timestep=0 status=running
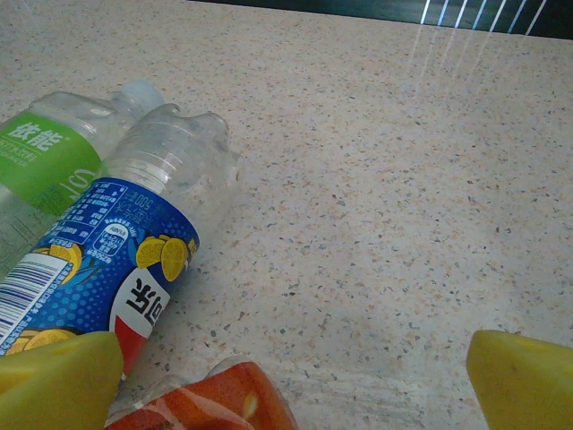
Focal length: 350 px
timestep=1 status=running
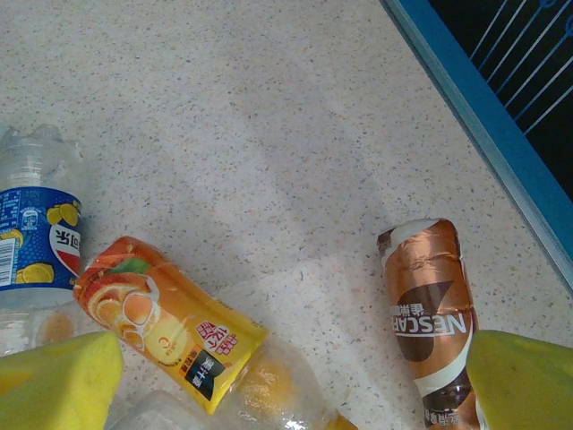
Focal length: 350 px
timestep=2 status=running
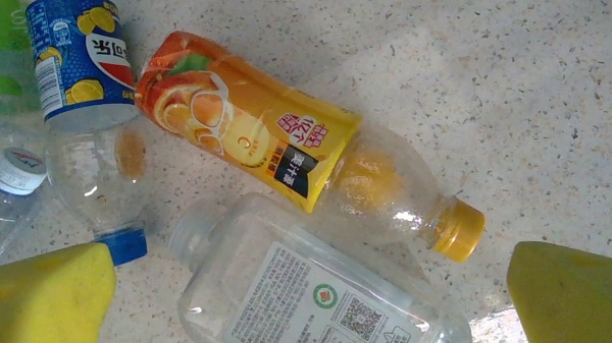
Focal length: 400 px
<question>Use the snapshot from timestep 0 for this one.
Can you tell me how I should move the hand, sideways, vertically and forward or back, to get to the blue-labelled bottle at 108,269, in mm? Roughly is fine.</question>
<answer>left 66 / up 0 / forward 36</answer>
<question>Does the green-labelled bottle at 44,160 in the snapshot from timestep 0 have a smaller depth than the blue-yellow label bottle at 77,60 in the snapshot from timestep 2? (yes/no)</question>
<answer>yes</answer>
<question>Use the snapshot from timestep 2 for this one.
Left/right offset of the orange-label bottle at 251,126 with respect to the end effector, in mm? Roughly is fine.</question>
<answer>left 30</answer>
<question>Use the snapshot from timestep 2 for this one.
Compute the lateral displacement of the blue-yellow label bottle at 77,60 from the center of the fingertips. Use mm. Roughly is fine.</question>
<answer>left 140</answer>
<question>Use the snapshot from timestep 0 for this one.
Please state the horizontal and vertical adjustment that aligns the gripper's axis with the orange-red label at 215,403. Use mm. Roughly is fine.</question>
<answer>left 22 / down 17</answer>
